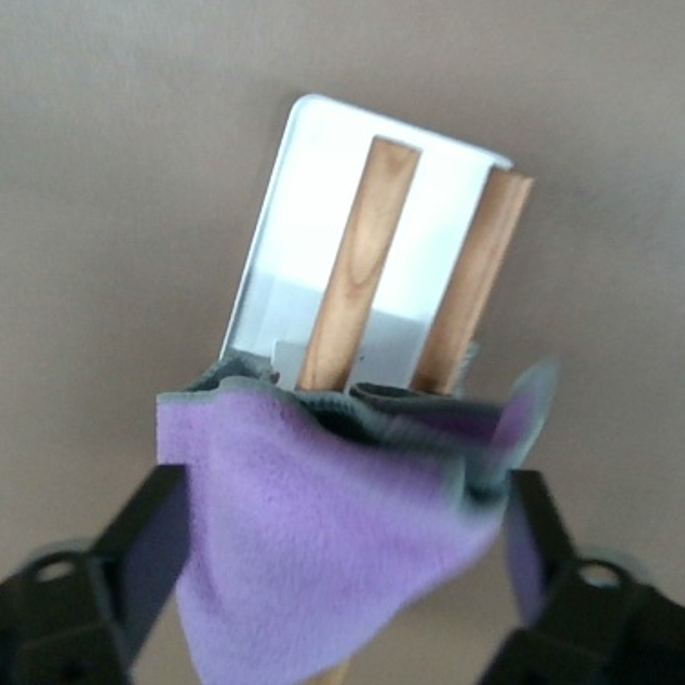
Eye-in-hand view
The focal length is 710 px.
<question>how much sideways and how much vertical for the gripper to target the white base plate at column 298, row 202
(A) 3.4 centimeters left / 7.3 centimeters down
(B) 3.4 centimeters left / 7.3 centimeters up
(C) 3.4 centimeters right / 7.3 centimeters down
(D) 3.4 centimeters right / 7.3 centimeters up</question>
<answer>(B) 3.4 centimeters left / 7.3 centimeters up</answer>
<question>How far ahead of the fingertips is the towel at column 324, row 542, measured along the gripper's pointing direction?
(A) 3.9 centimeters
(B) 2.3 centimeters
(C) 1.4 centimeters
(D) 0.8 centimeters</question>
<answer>(A) 3.9 centimeters</answer>
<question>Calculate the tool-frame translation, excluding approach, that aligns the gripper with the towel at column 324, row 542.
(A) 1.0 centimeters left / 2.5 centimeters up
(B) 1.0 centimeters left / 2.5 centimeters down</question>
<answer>(B) 1.0 centimeters left / 2.5 centimeters down</answer>
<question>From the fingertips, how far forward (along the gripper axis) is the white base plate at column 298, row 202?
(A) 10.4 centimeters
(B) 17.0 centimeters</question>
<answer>(B) 17.0 centimeters</answer>
